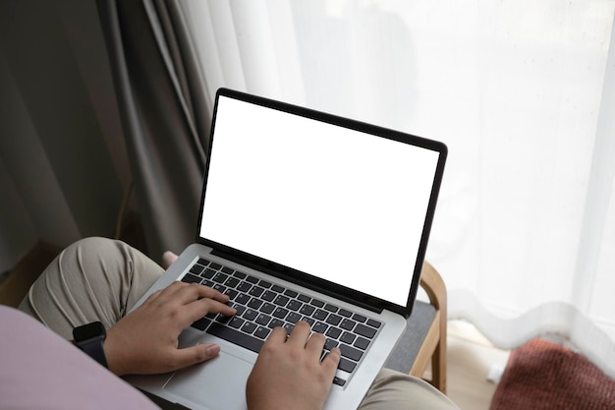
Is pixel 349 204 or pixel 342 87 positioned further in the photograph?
pixel 342 87

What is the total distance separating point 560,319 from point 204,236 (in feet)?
2.63

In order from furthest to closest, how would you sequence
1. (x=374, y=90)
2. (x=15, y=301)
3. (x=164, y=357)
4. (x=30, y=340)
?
(x=15, y=301), (x=374, y=90), (x=164, y=357), (x=30, y=340)

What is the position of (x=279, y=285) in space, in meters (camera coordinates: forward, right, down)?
(1.10, -0.04, 0.12)

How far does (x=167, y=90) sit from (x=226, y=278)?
21.9 inches

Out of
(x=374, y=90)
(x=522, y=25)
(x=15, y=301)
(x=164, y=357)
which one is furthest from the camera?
(x=15, y=301)

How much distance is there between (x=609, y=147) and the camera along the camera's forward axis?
1208 mm

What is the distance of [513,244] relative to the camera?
145cm

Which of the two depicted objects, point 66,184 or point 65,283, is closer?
point 65,283

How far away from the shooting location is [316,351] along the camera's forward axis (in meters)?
0.94

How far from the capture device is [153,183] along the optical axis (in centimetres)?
161

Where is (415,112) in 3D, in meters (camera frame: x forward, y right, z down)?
(1.37, 0.20, -0.18)

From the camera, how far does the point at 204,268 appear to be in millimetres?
1137

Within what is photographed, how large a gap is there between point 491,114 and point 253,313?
1.87ft

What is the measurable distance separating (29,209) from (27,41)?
453 mm

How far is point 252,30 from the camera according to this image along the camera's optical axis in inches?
55.9

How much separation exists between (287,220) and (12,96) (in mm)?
963

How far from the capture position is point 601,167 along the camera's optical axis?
1.24 metres

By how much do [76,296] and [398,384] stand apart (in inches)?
19.4

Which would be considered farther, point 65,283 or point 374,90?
point 374,90

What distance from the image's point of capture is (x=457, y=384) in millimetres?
1552

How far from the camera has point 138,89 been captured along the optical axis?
1.55 meters

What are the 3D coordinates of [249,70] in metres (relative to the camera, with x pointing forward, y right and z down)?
(1.48, -0.12, -0.28)
